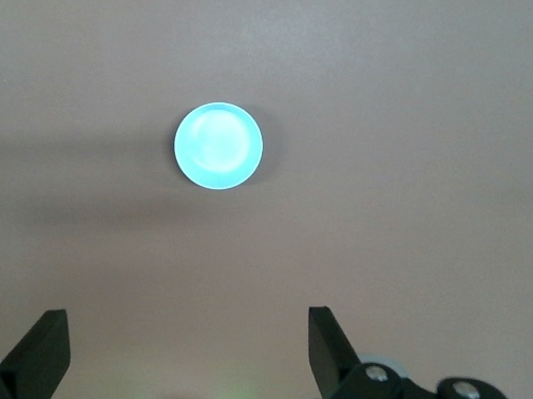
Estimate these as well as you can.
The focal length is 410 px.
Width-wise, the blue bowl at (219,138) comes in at 4.7 inches.
